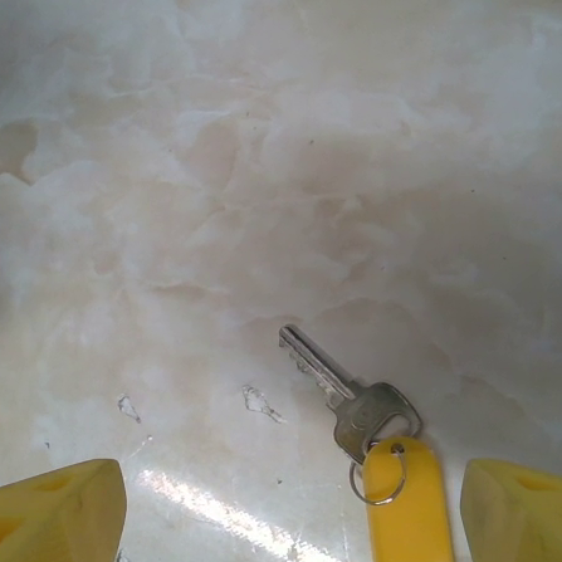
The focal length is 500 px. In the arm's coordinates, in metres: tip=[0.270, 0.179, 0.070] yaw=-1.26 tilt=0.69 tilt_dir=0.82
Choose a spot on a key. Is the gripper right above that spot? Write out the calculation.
Key: at (336, 379)
Spot straight below the gripper: (365, 440)
Error right in the picture ≈ -0.009 m
Error up in the picture ≈ 0.018 m
Picture right, in the arm's axes = (cos(yaw), sin(yaw)) = (cos(-1.26), sin(-1.26)) = (0.306, -0.952)
Picture up, in the arm's axes = (-sin(yaw), cos(yaw)) = (0.952, 0.306)
Move = error right · picture right + error up · picture up = -0.009 · (0.306, -0.952) + 0.018 · (0.952, 0.306) = (0.014, 0.014) m
Goal = tip + move = (0.270, 0.179) + (0.014, 0.014) = (0.284, 0.193) m
Distance to move = √(0.014² + 0.014²) = 0.01980 m
Lined up (within 0.02 m)? 0.01980 < 0.02, so yes
